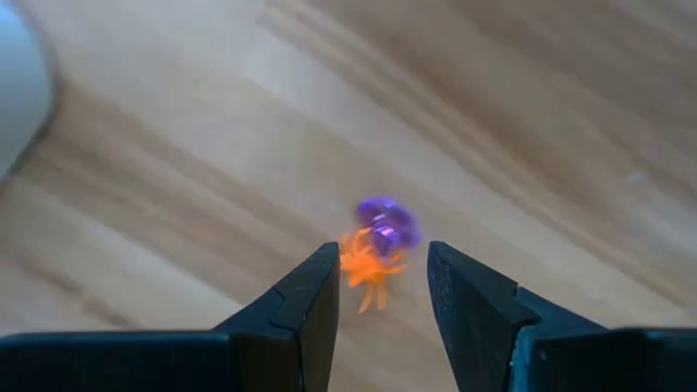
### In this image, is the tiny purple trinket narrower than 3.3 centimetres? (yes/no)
Yes.

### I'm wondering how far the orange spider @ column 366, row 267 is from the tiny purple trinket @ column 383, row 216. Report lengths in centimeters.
About 2 centimetres apart.

